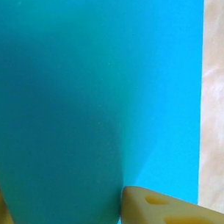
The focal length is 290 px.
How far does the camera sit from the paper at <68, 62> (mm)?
74

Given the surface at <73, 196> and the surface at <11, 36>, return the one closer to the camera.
surface at <11, 36>

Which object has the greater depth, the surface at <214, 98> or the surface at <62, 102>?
surface at <214, 98>

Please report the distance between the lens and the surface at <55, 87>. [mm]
73

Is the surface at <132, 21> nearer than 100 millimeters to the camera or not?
Yes

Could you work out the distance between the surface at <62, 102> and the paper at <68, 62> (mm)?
11

